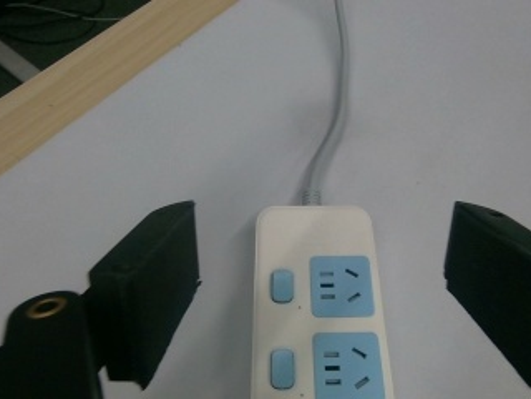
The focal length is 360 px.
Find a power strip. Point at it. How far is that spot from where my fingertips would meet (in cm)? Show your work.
Where the fingertips would meet: pixel (321, 223), depth ≈ 11.4 cm
Power strip: pixel (321, 344), depth ≈ 18.6 cm
Ahead = object depth − fingertip depth = 18.6 − 11.4 = 7.2 cm
Right of the fingertips ≈ 0.6 cm
Down from the fingertips ≈ 6.8 cm
Straight-line distance = √(ahead² + right² + down²) = √(7.2² + 0.6² + 6.8²) = 9.9 cm
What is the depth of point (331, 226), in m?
0.216
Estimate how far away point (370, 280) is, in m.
0.202
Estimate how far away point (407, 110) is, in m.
0.296
